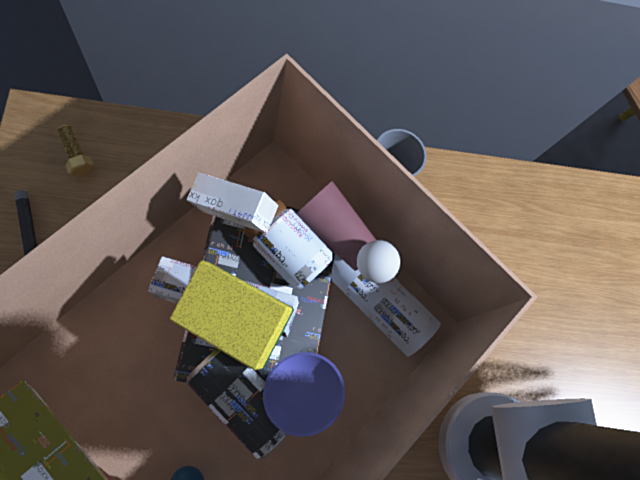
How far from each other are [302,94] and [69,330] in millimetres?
435

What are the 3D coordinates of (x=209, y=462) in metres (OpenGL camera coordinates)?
(-0.143, -0.288, -0.716)

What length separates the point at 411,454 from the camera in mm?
760

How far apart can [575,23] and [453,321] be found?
22.18 inches

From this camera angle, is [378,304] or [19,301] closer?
[19,301]

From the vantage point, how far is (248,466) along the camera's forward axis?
2.367ft

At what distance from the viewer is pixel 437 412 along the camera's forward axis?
56.1 cm

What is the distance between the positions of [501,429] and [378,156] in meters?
0.339

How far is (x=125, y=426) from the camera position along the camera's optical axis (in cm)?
71.2

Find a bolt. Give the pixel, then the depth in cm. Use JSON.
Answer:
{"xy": [74, 153], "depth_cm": 77.9}

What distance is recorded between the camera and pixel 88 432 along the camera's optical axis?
2.310ft

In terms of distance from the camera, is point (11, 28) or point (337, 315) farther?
point (11, 28)

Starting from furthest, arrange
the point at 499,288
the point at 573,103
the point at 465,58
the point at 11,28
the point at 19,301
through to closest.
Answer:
the point at 11,28 > the point at 573,103 > the point at 465,58 > the point at 499,288 > the point at 19,301

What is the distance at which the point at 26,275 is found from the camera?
22.27 inches

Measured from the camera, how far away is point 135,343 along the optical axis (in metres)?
0.742

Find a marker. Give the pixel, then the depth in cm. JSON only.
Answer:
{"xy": [25, 221], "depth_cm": 75.0}

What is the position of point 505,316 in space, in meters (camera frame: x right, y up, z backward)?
(0.213, -0.088, -0.634)

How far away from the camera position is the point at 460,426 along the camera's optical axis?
74.5cm

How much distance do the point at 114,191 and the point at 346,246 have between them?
10.92 inches
